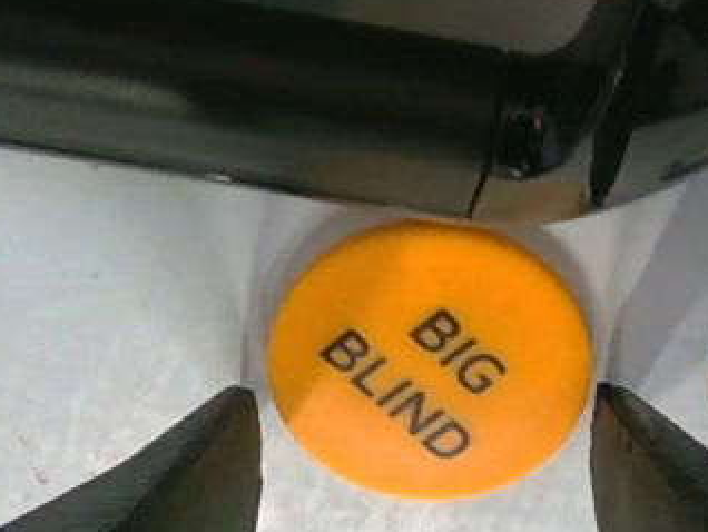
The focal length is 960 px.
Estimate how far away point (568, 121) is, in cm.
9.8
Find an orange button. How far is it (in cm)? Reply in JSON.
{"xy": [428, 343], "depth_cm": 14.0}
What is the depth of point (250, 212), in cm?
13.5
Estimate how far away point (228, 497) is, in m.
0.118
